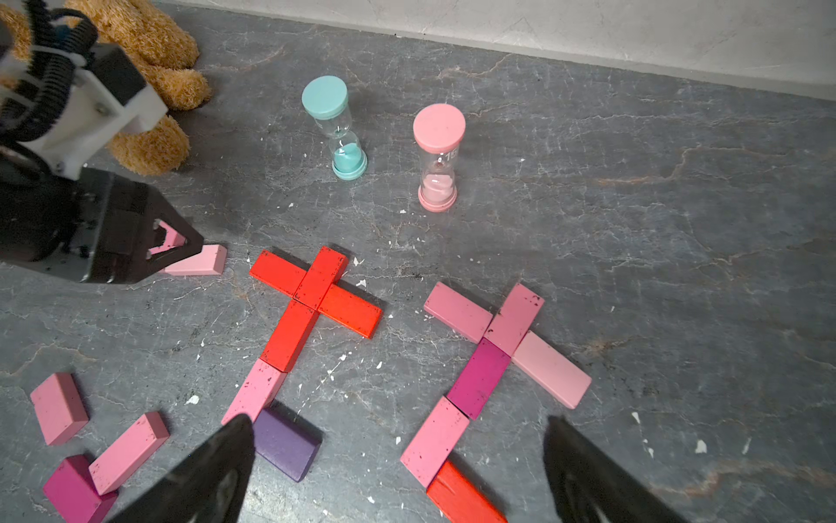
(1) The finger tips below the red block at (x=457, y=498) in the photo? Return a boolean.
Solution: false
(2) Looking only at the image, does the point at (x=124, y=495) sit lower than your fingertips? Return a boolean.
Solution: true
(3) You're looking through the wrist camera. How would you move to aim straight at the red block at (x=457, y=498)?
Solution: 4.2 cm to the right / 16.9 cm down
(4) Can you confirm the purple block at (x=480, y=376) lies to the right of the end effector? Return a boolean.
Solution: true
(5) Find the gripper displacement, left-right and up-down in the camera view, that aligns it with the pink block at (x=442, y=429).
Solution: 3.2 cm to the right / 13.9 cm down
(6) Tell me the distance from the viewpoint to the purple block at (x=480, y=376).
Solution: about 25.5 cm
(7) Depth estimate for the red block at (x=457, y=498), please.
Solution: about 22.9 cm
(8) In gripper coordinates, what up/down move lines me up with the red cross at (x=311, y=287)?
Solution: 6.7 cm down
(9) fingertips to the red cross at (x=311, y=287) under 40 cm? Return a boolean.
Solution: true
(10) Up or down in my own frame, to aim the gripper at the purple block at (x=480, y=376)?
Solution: down
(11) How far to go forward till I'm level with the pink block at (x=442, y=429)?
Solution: about 9.9 cm
